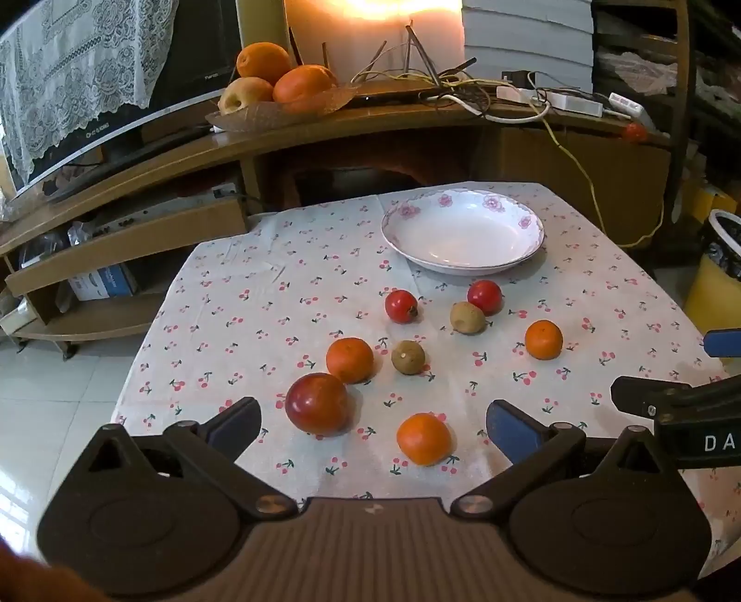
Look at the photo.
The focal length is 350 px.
Measured across, the small red tomato at x=399, y=302 comes to 2.8 cm.
The small red tomato at x=399, y=302 sits 29.6 cm from the camera.
